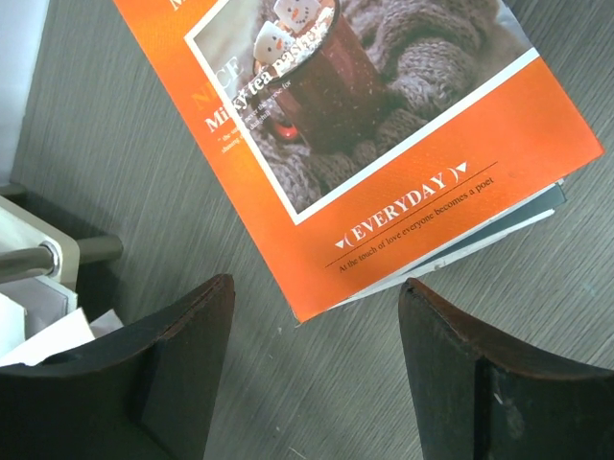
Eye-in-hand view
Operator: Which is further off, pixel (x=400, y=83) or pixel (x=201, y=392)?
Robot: pixel (x=400, y=83)
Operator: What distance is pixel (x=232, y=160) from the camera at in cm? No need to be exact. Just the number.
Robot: 25
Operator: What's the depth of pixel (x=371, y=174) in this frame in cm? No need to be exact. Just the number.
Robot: 22
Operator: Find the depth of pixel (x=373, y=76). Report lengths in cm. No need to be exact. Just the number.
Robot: 21
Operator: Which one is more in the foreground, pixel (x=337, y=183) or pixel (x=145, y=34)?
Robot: pixel (x=337, y=183)
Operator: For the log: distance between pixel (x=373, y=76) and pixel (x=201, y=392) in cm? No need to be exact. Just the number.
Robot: 17
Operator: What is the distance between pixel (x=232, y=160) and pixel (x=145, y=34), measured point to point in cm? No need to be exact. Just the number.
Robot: 10
